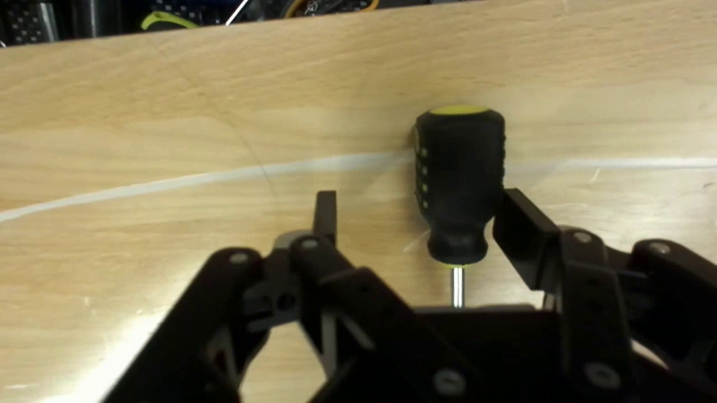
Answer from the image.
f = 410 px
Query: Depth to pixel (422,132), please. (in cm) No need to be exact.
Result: The camera is 16 cm from pixel (422,132).
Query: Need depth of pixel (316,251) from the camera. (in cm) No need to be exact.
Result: Somewhere near 11 cm.
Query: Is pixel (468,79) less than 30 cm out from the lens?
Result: yes
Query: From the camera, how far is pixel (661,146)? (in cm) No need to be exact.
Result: Somewhere near 19 cm.
